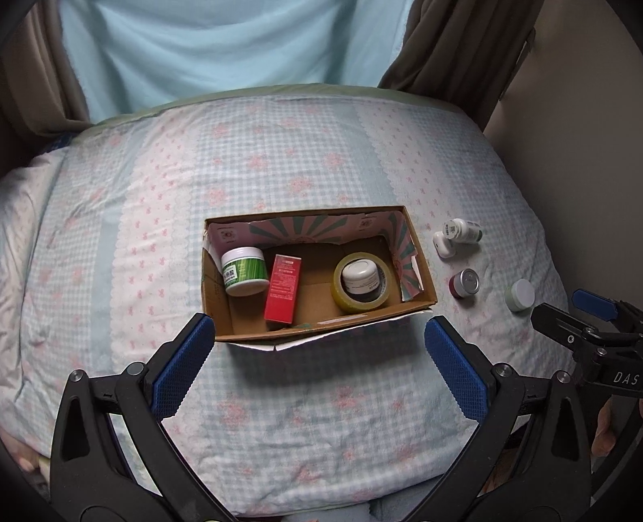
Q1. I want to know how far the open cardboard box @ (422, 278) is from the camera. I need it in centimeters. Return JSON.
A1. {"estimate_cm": 35.3}

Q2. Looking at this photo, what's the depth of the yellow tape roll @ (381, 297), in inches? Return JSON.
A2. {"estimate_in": 15.1}

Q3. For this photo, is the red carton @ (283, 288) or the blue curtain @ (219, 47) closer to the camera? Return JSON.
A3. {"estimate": "red carton"}

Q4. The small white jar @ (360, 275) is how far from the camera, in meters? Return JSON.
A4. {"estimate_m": 0.373}

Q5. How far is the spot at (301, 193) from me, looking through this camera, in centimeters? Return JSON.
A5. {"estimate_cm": 48.0}

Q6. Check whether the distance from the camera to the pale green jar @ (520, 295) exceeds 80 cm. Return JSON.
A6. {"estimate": false}

